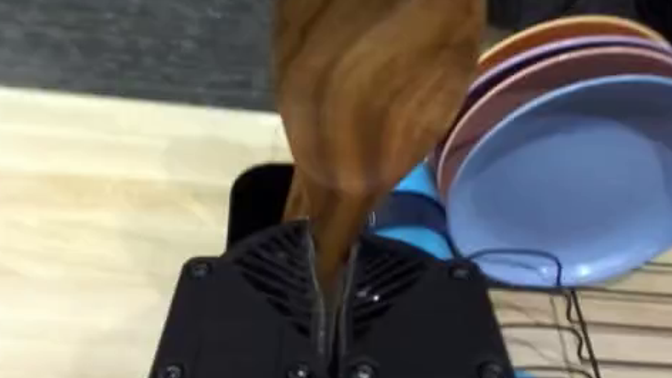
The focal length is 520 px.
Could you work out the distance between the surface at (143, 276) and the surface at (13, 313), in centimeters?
8.6 cm.
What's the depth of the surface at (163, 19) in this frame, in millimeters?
1945 mm.
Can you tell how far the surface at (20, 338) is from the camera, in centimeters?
34.0 cm.
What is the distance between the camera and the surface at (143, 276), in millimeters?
376 mm.
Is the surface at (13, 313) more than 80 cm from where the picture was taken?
No.
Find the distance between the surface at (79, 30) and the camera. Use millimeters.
1853 mm.
